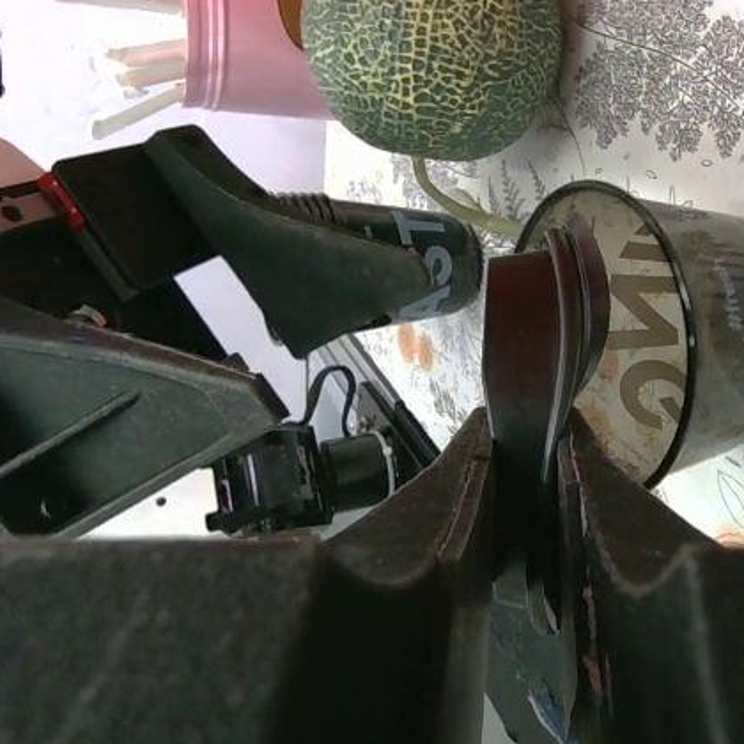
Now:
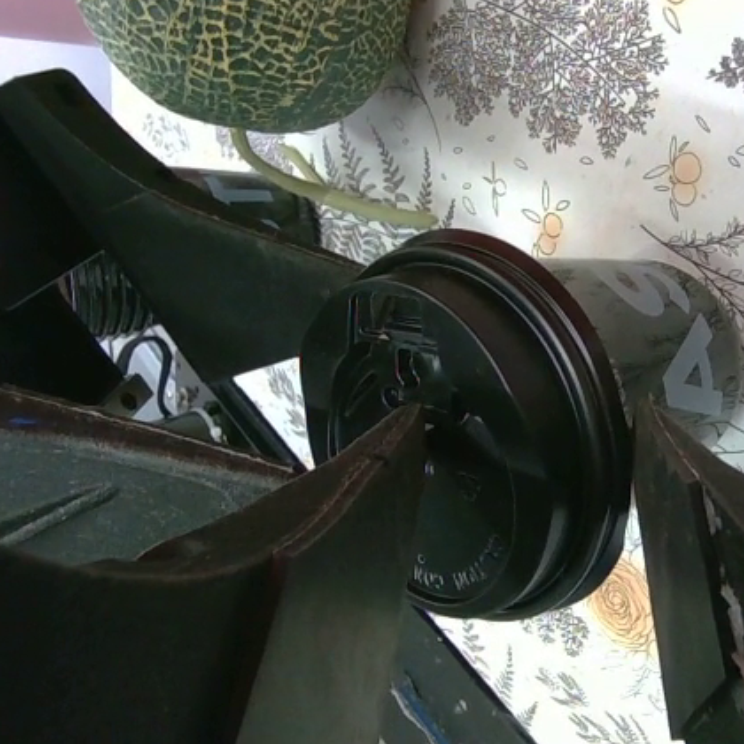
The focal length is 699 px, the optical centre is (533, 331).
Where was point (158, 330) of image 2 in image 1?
[339, 359]
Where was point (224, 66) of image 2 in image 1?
[410, 100]
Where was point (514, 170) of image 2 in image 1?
[645, 181]
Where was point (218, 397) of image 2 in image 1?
[391, 422]
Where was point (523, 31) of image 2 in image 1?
[653, 60]
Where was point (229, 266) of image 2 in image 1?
moved
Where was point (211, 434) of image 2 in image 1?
[384, 454]
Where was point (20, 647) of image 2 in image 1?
on the gripper
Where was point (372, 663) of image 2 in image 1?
on the gripper
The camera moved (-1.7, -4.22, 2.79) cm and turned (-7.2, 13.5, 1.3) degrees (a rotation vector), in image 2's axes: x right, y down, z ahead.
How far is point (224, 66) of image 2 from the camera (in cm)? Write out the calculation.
In image 1: (410, 100)
Lens distortion: small
Corrected for the turn = (410, 100) rotated by (7.2, -13.5, -1.3) degrees = (210, -20)
Parallax in y = -20 - 66 = -86 px
Pixels from centre = -20 - 331 = -351 px
Depth = (focal length × move down - pixels from centre × move ahead) / parallax = (699 × (-4.22) - (-351) × 2.79) / (-86) = (-2949.78 - (-979.29)) / (-86) = -1970.49 / (-86) = 22.9 cm
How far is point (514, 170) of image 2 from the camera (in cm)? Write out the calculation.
In image 1: (645, 181)
Lens distortion: small
Corrected for the turn = (645, 181) rotated by (7.2, -13.5, -1.3) degrees = (476, 87)
Parallax in y = 87 - 170 = -83 px
Pixels from centre = 87 - 331 = -244 px
Depth = (focal length × move down - pixels from centre × move ahead) / parallax = (699 × (-4.22) - (-244) × 2.79) / (-83) = (-2949.78 - (-680.76)) / (-83) = -2269.02 / (-83) = 27.3 cm
